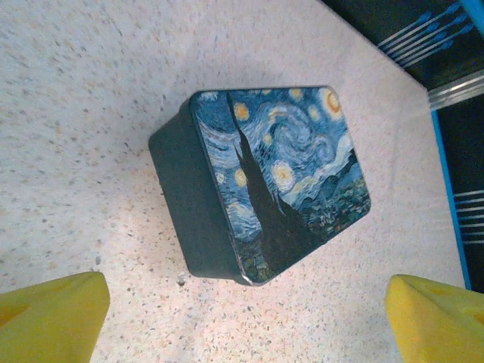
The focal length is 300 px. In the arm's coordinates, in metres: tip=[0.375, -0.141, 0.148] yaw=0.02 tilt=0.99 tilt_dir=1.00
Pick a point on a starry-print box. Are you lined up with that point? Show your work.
Starry-print box: at (279, 174)
Spot straight below the gripper: (112, 277)
Gap right in the image ≈ 0.085 m
Gap up in the image ≈ 0.072 m
Image right, in the arm's axes = (cos(yaw), sin(yaw)) = (cos(0.02), sin(0.02)) = (1.000, 0.020)
Image up, in the arm's axes = (-sin(yaw), cos(yaw)) = (-0.020, 1.000)
Move = gap right × image right + gap up × image up = 0.085 × (1.000, 0.020) + 0.072 × (-0.020, 1.000) = (0.084, 0.074) m
Goal = tip + move = (0.375, -0.141) + (0.084, 0.074) = (0.459, -0.067) m
Length of the move = √(0.084² + 0.074²) = 0.112 m
Lined up (within 0.02 m)? 0.112 ≥ 0.02, so no
